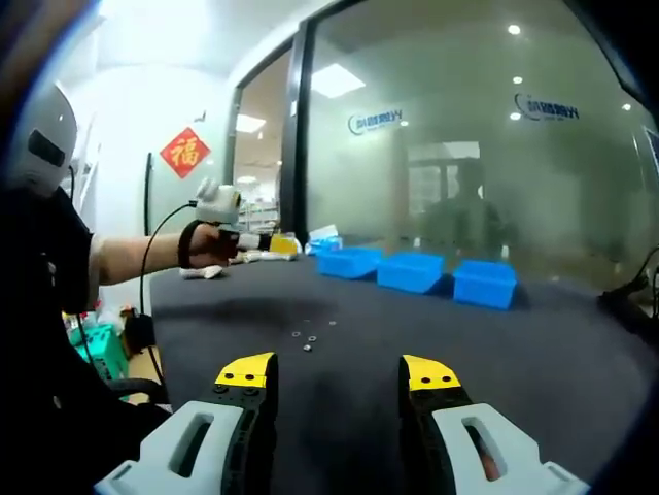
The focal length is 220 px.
1. I wonder if the point at (302, 364) is further away from the camera than the dark grey table near (432, 330).
nope
2. Quick one: depth of the point at (262, 172)? Tell me briefly.
Estimated at 1353 mm.
3. Need depth of the point at (403, 293) from the camera. Tell me briefly.
Depth: 407 mm.
4. Need depth of the point at (317, 67) from the camera. Tell me briefly.
Looks like 841 mm.
5. Depth of the point at (372, 124) from the viewer? Answer in a sentence.
I'd say 718 mm.
6. How far from the camera would you say the point at (409, 359) is? Tell me briefly.
Roughly 97 mm.
